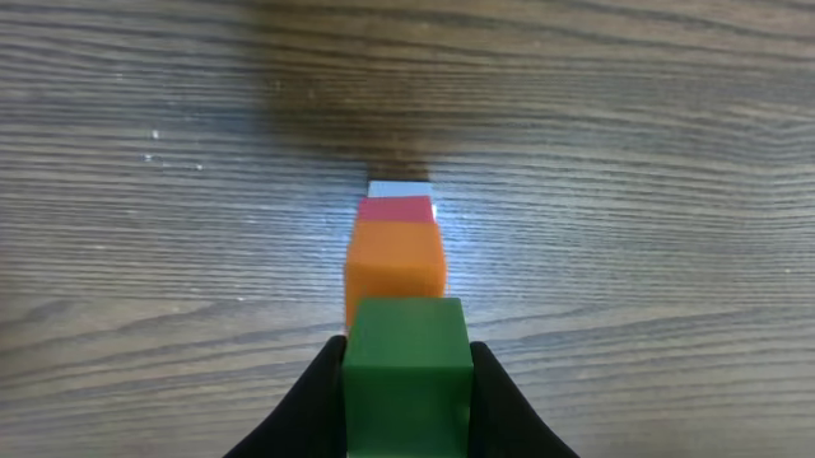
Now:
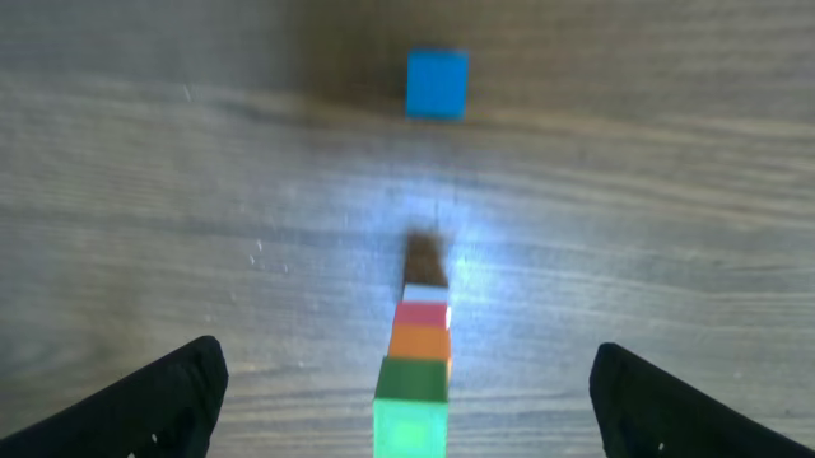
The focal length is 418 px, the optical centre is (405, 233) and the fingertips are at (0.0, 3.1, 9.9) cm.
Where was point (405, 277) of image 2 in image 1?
[369, 176]
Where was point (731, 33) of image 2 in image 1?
out of view
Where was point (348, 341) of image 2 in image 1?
[299, 264]
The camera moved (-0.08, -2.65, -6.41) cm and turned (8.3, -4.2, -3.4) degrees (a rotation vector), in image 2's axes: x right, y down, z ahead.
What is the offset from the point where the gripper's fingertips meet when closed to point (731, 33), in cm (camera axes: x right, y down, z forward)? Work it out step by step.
Match in image 1: out of view, so can't triangulate
Depth by eye: about 19.7 cm
Right of the camera: about 15.5 cm
Down from the camera: about -9.5 cm
Offset = (right, down, depth) - fingertips = (15.5, -9.5, 19.7) - (0.0, 3.1, 9.9) = (15.5, -12.6, 9.8) cm
Would the fingertips close on that exact spot? no
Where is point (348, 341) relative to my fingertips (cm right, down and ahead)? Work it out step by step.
Match in image 1: (299, 264)
Lens distortion: small
Without the rotation = (299, 264) rotated by (-8.3, 4.2, 3.4) degrees = (326, 319)
Parallax in x = 326 - 348 = -22 px
Pixels from centre = 326 - 405 = -79 px
Depth = (focal length * move right - pixels from centre * move ahead) / parallax = (418 * (-0.08) - (-79) * (-6.41)) / (-22) = (-33.44 - 506.39) / (-22) = -539.83 / (-22) = 24.5 cm
Right of the camera = (x - centre x) * depth / focal length = (348 - 405) * 24.5 / 418 = -3.3 cm
Down from the camera = (y - centre y) * depth / focal length = (341 - 233) * 24.5 / 418 = 6.3 cm
Offset = (right, down, depth) - fingertips = (-3.3, 6.3, 24.5) - (0.0, 3.1, 9.9) = (-3.3, 3.2, 14.6) cm
Would the fingertips close on that exact spot? no
